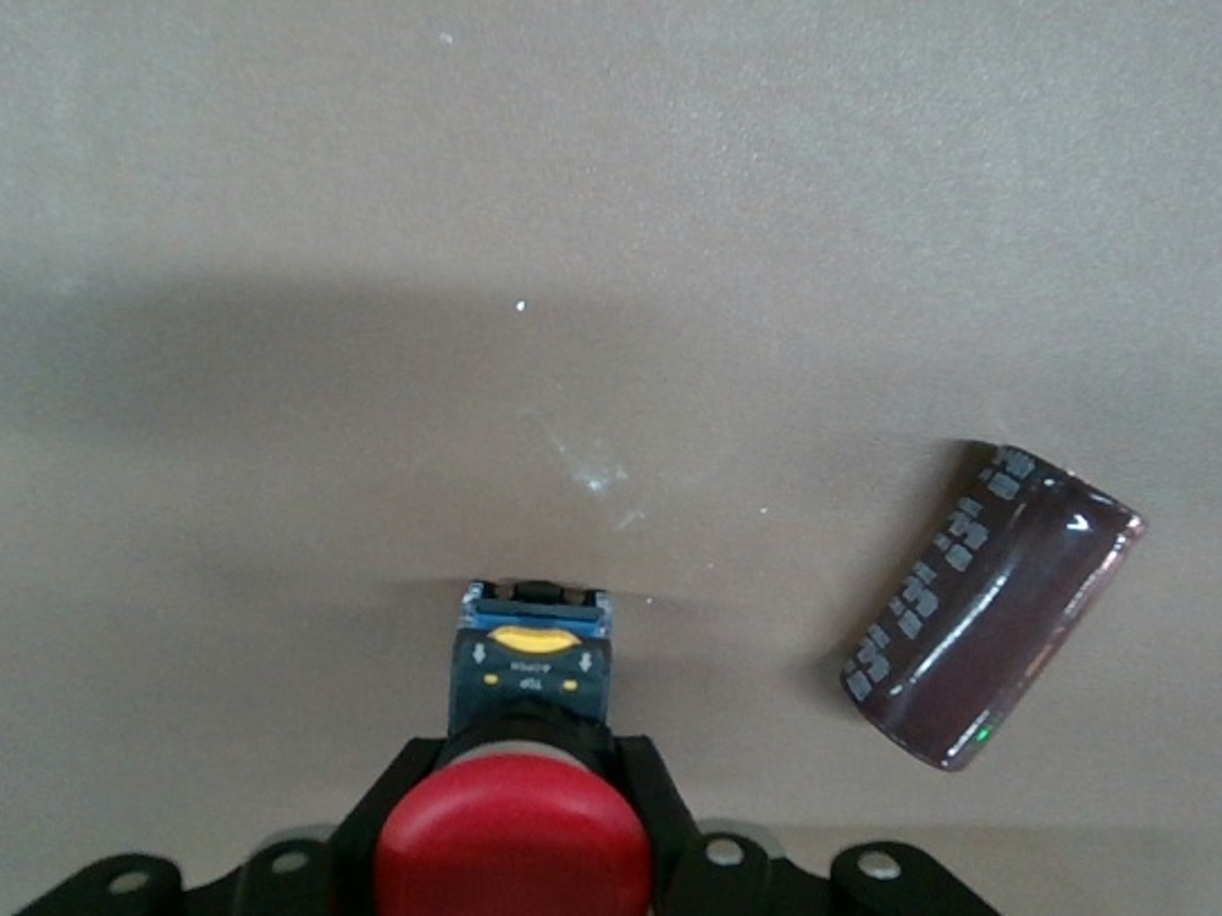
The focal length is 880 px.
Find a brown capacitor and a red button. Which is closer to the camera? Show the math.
Brown capacitor: pixel (989, 606), depth ≈ 16.5 cm
Red button: pixel (514, 872), depth ≈ 11.7 cm
Depths: 11.7 < 16.5
Closer to the camera: red button
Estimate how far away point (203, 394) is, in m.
0.175
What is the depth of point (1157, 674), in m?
0.195
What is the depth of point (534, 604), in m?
0.174
